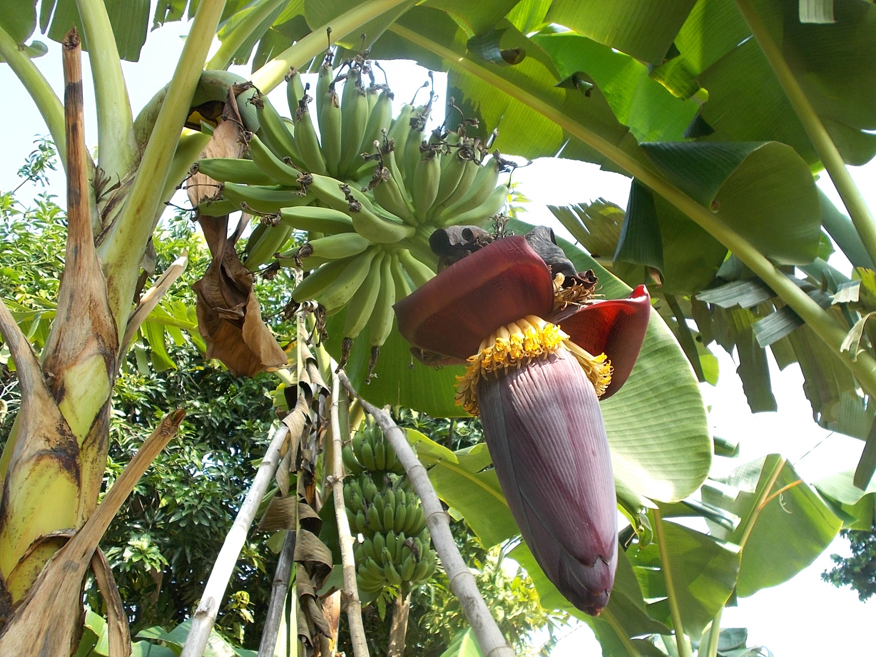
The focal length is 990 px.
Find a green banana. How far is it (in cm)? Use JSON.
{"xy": [352, 121], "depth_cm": 124.9}
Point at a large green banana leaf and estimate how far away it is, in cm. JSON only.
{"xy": [630, 415], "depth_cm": 139.5}
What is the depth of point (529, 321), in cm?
103.8
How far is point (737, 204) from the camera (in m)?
1.68
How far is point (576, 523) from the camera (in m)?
0.89
